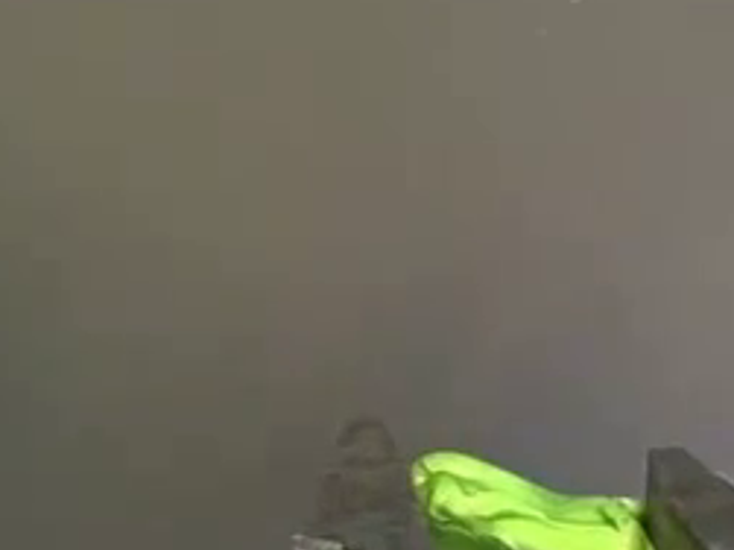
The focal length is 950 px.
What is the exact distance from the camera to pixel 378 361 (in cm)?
18.9

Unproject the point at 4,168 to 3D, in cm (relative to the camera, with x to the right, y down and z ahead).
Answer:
(-7.1, -2.1, 20.4)

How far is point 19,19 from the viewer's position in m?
0.206

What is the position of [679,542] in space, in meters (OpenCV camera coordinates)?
(0.029, 0.025, 0.084)

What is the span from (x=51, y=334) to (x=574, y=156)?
11.0cm

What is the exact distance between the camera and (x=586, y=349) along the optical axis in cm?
18.3

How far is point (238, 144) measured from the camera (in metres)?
0.197

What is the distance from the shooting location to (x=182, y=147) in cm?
19.9

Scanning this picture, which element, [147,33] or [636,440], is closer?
[636,440]

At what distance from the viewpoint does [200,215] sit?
19.7 centimetres

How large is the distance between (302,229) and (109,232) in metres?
0.039

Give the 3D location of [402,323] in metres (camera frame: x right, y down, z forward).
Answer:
(0.008, 0.010, 0.189)

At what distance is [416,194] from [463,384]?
0.039m

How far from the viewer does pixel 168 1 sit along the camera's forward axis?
0.202 m

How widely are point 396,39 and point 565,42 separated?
34 millimetres

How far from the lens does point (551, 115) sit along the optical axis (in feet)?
0.617

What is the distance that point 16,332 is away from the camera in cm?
20.0

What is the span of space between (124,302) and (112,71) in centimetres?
4.6

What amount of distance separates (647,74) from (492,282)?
2.03 inches
